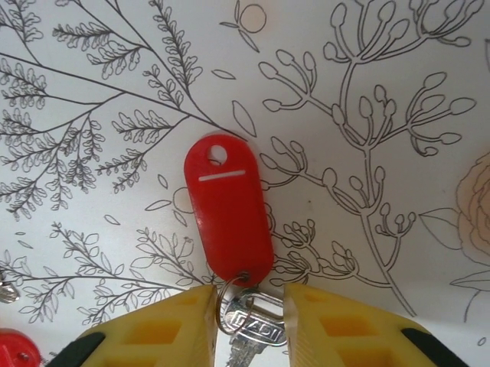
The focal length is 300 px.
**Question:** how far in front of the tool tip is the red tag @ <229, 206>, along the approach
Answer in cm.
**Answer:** 0.9

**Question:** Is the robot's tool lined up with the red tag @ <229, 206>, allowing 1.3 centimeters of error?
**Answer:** No

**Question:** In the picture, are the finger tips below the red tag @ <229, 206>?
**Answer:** Yes

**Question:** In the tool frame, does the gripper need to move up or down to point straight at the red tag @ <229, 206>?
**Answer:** up

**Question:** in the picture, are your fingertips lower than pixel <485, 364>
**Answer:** No

